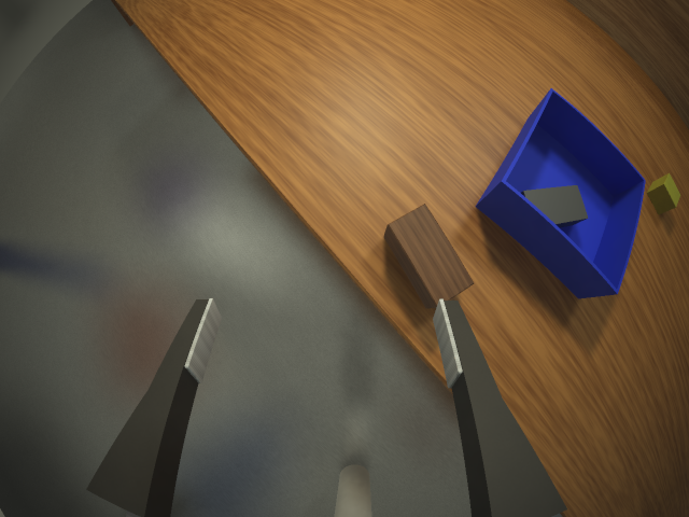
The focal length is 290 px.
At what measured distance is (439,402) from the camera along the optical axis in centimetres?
74.7

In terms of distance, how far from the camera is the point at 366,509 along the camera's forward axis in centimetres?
50.7

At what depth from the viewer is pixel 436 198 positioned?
227 millimetres

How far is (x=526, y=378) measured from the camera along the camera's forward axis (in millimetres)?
197

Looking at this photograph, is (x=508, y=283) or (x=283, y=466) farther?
(x=283, y=466)

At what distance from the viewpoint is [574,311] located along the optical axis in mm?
203

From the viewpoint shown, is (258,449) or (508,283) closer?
(508,283)

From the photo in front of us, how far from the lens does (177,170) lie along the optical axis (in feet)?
3.028

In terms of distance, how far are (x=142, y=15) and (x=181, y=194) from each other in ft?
2.144

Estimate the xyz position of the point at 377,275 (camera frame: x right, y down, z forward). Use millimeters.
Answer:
(24, 12, 218)

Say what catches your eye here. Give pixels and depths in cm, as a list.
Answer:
- block [426, 256]: 18.4 cm
- bin [601, 186]: 21.9 cm
- cube [663, 194]: 19.2 cm

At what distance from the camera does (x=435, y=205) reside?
0.226 m

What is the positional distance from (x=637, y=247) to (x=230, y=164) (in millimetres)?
1042

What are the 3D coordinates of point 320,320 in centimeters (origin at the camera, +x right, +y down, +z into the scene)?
(-6.8, 17.3, 80.7)

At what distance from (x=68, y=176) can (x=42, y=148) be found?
1.945ft

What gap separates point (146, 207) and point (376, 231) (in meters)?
1.028

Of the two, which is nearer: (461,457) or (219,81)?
(219,81)

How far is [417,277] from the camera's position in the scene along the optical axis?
18.9 cm
